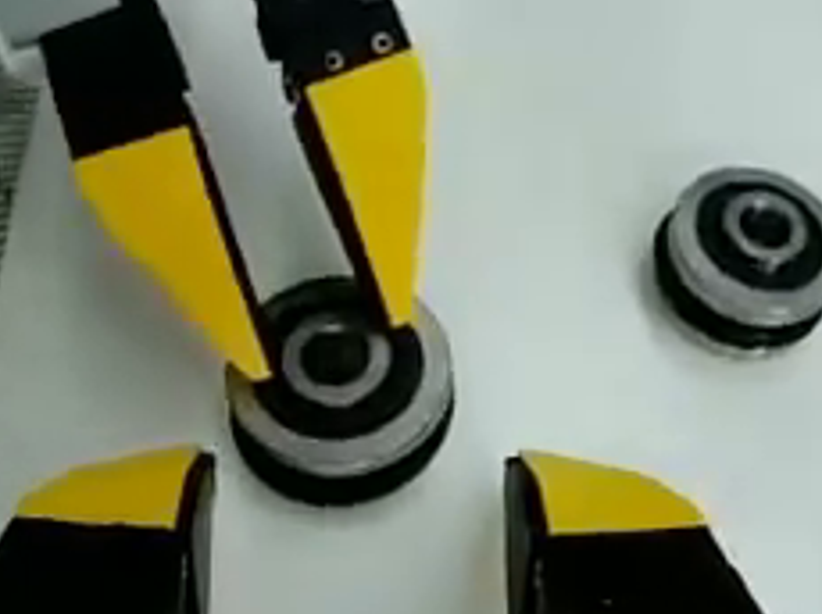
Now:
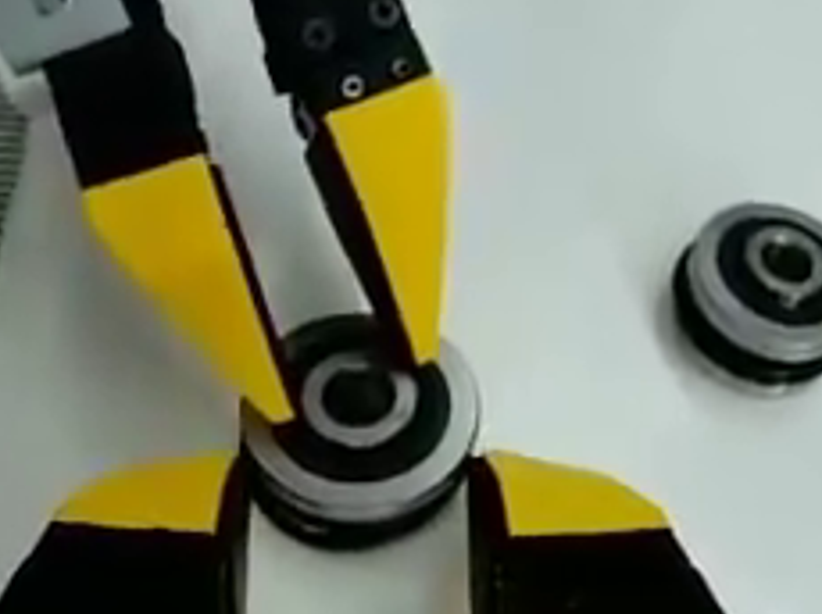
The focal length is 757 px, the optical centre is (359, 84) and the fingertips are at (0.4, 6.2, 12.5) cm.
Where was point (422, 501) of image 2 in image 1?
[396, 456]
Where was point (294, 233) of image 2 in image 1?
[282, 199]
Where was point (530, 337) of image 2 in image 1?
[511, 299]
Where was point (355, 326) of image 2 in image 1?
[337, 288]
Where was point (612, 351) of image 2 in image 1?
[593, 314]
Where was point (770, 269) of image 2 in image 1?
[748, 234]
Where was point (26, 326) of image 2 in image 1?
[36, 292]
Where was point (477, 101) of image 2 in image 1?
[462, 64]
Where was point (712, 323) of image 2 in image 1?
[689, 287]
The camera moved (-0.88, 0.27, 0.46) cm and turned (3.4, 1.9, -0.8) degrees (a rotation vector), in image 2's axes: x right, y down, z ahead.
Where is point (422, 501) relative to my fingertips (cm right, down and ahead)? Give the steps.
Same point in image 1: (396, 456)
Lens distortion: too large to triangulate
Estimated depth ≈ 11.0 cm
Right of the camera ≈ 1.0 cm
Down from the camera ≈ 6.8 cm
Offset = (right, down, depth) - fingertips = (1.0, 6.8, 11.0) - (0.4, 6.2, 12.5) = (0.6, 0.6, -1.5) cm
Would the fingertips close on that exact spot? yes
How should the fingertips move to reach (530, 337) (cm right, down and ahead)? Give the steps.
Same point in image 1: (511, 299)
Lens distortion: significant, but it mostly cancels in the depth
Without the rotation = (511, 299) rotated by (-3.4, -1.9, 0.8) degrees = (484, 349)
Disparity in x = 484 - 530 = -46 px
Pixels from centre = 484 - 359 = 125 px
Depth = (focal length * move right - pixels from centre * move ahead) / disparity = (757 * (-0.88) - 125 * 0.46) / (-46) = (-666.16 - 57.5) / (-46) = -723.66 / (-46) = 15.7 cm
Right of the camera ≈ 3.8 cm
Down from the camera ≈ 5.6 cm
Offset = (right, down, depth) - fingertips = (3.8, 5.6, 15.7) - (0.4, 6.2, 12.5) = (3.4, -0.6, 3.2) cm
Would the fingertips close on that exact spot? no
